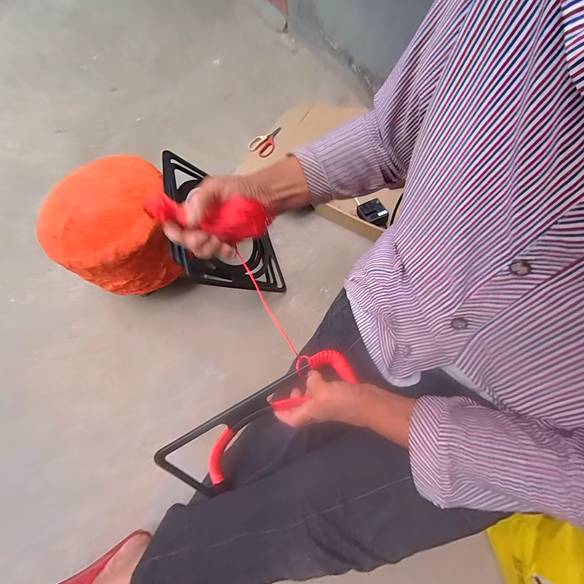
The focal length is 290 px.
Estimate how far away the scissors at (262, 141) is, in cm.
102.1
